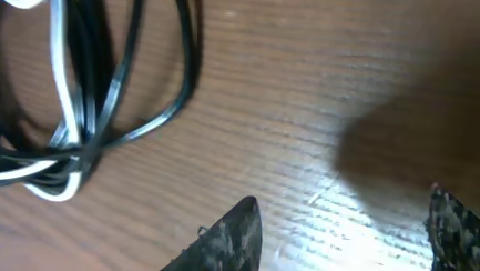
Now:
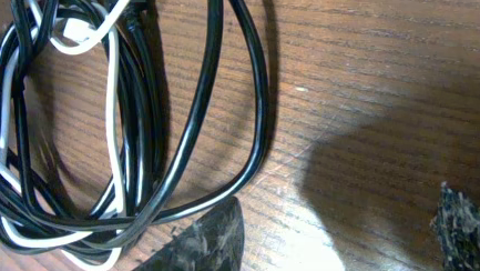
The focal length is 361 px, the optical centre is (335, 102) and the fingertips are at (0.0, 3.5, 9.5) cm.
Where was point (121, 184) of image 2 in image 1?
[75, 119]
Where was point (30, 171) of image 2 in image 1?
out of view
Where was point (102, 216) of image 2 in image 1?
[59, 147]
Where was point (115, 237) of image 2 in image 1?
[72, 162]
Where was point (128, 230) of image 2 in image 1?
[82, 154]
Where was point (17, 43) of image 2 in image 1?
out of view
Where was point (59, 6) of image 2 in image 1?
out of view
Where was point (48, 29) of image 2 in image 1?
out of view
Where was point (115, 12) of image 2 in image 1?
out of view
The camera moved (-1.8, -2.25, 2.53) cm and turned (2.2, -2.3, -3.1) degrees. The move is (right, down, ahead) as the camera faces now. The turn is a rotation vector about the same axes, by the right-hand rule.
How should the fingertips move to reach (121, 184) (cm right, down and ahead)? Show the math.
In image 1: (75, 119)
Lens distortion: small
Without the rotation = (75, 119) rotated by (-2.2, 2.3, 3.1) degrees = (95, 119)
Shift in y = 119 - 184 = -65 px
Pixels from centre = 119 - 102 = 17 px
Depth = (focal length * move down - pixels from centre * move ahead) / shift = (361 * (-2.25) - 17 * 2.53) / (-65) = (-812.25 - 43.01) / (-65) = -855.26 / (-65) = 13.2 cm
Right of the camera = (x - centre x) * depth / focal length = (121 - 335) * 13.2 / 361 = -7.8 cm
Down from the camera = (y - centre y) * depth / focal length = (184 - 102) * 13.2 / 361 = 3.0 cm
From the fingertips = (right, down, depth) - fingertips = (-7.8, 3.0, 13.2) - (0.0, 3.5, 9.5) = (-7.8, -0.5, 3.7) cm
Would the fingertips close on that exact spot? no
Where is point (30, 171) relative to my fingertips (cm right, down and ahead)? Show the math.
In image 1: out of view, so can't triangulate
Estimated depth ≈ 16.8 cm
Right of the camera ≈ -14.4 cm
Down from the camera ≈ 3.2 cm
From the fingertips = (right, down, depth) - fingertips = (-14.4, 3.2, 16.8) - (0.0, 3.5, 9.5) = (-14.4, -0.3, 7.3) cm
Would the fingertips close on that exact spot? no
